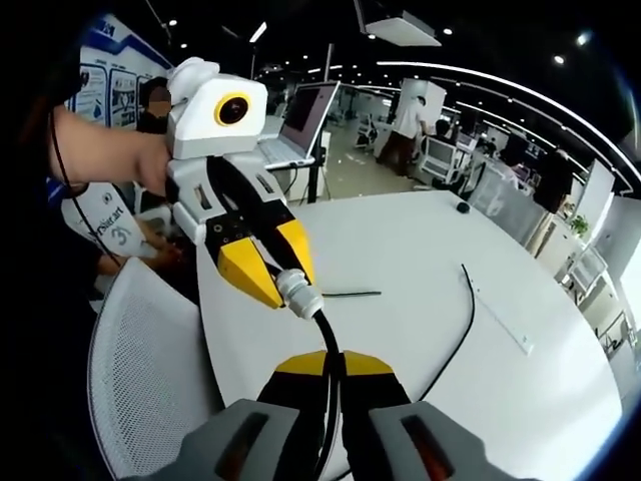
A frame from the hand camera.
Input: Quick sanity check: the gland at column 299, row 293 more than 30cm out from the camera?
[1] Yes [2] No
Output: [2] No
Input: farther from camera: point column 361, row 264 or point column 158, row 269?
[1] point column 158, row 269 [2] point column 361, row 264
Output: [1] point column 158, row 269
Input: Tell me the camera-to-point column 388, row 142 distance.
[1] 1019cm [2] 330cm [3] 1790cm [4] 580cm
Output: [2] 330cm
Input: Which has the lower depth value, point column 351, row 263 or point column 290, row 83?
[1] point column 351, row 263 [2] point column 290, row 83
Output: [1] point column 351, row 263
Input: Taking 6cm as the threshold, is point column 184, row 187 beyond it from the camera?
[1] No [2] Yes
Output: [2] Yes
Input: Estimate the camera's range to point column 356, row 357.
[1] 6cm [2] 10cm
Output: [2] 10cm
